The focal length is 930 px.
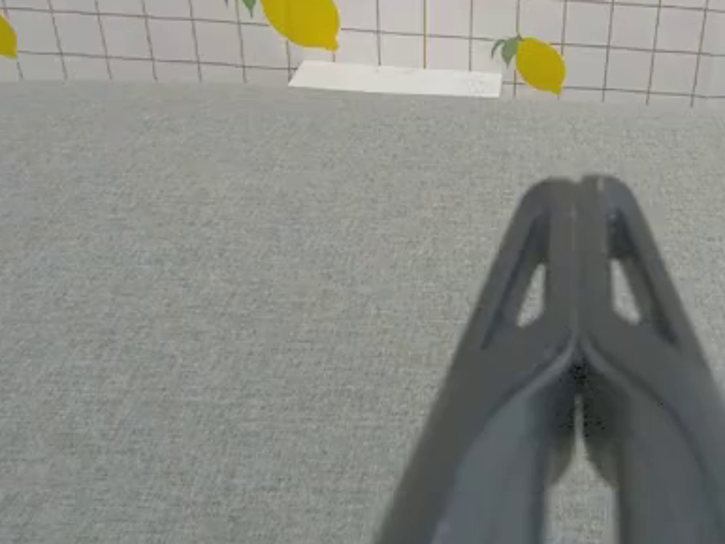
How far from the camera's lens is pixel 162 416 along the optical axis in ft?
0.964

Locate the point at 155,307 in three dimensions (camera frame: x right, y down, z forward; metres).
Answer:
(-0.068, 0.010, 0.334)

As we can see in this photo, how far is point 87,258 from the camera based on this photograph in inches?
14.27

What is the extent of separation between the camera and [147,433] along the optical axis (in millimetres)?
290

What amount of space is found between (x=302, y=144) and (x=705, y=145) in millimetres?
188

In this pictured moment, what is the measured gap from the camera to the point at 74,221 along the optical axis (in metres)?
0.386

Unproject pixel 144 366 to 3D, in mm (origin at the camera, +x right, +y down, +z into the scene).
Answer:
(-66, 28, 311)

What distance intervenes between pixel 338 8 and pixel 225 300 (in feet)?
2.302

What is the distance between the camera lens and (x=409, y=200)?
1.234ft

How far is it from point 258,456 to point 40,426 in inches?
2.64

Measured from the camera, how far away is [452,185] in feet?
1.263

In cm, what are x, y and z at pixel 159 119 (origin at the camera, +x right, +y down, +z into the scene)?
(-9.6, -7.5, 46.0)

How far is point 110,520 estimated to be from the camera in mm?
268

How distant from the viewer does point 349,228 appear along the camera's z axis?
0.362m

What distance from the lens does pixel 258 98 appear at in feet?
1.563
